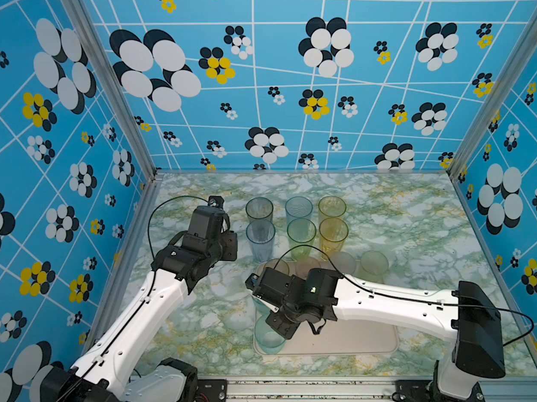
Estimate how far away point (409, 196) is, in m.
1.154
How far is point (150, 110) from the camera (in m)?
1.064
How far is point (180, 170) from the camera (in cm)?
127.7
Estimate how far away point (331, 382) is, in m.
0.787
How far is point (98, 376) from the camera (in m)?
0.403
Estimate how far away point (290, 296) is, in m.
0.570
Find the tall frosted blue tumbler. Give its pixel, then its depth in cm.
(295, 207), 100.2 cm
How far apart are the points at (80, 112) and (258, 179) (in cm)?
60.2
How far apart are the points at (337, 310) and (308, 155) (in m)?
0.800
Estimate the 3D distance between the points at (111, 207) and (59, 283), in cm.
30.5
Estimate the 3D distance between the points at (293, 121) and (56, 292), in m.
0.844
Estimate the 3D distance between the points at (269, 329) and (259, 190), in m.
0.594
